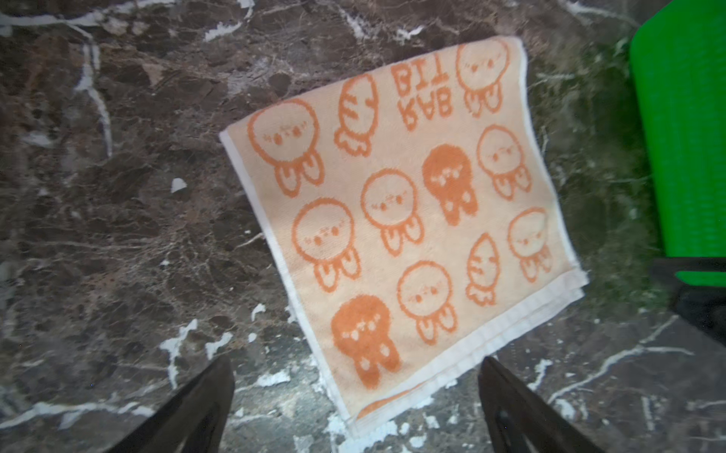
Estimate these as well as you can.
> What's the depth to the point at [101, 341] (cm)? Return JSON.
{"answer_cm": 16.9}
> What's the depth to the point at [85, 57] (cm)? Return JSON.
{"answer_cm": 16.9}
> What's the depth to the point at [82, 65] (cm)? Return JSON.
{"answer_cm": 16.8}
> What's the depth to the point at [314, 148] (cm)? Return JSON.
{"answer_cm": 19.4}
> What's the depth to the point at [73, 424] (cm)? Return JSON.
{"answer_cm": 16.5}
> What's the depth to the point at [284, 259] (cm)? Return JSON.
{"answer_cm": 18.7}
